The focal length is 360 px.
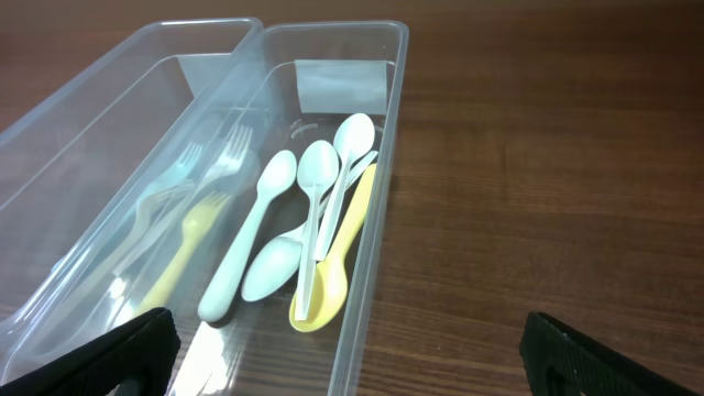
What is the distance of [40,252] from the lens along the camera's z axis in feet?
0.944

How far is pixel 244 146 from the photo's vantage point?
1.098 ft

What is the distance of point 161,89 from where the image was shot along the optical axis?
1.218 ft

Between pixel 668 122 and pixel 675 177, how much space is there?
77 mm

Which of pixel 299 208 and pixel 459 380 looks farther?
pixel 299 208

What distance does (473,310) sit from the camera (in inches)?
8.86

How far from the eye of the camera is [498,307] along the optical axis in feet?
0.737

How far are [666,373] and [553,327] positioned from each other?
0.583 ft

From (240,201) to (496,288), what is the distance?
0.685 feet

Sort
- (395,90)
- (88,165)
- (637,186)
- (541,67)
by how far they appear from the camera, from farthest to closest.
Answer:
(541,67)
(88,165)
(637,186)
(395,90)

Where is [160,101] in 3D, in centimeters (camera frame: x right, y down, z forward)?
(-19.9, -10.0, 37.3)

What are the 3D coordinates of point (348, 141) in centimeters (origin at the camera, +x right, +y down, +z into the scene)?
(-0.1, -5.0, 32.2)

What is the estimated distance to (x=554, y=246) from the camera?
25.0 centimetres

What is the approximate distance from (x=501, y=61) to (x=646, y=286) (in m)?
0.300

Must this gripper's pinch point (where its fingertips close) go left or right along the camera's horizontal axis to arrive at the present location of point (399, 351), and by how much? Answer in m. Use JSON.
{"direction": "right", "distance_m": 0.031}

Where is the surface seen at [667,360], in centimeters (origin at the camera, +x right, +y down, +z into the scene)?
(17.5, 9.0, 19.5)

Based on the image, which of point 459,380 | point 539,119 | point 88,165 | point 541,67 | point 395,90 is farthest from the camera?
point 541,67

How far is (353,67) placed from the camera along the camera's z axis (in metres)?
0.329

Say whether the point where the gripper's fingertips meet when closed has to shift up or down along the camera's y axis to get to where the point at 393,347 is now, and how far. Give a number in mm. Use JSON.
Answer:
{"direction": "down", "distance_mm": 56}

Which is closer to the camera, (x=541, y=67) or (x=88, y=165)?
(x=88, y=165)

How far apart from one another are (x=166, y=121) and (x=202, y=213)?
0.156 m

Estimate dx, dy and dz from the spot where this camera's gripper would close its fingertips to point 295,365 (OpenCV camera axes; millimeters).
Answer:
(-32, 66, 117)

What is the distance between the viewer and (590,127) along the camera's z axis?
332mm

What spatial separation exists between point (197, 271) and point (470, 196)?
0.718 feet

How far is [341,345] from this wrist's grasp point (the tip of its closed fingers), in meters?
0.042

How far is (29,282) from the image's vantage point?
27.4 centimetres
